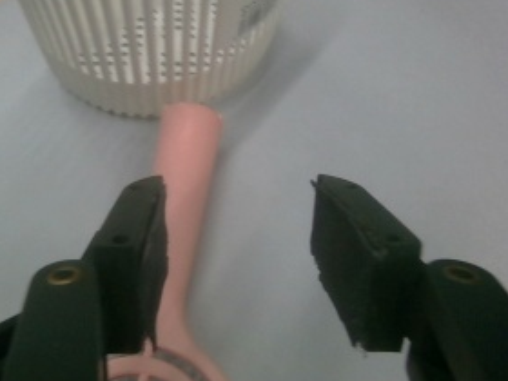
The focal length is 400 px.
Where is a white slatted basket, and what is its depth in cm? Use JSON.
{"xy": [155, 33], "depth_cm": 16.6}
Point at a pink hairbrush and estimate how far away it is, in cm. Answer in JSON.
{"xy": [173, 372], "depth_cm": 13.2}
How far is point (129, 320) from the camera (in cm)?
7.5
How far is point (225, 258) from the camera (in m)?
0.184
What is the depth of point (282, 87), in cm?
24.0
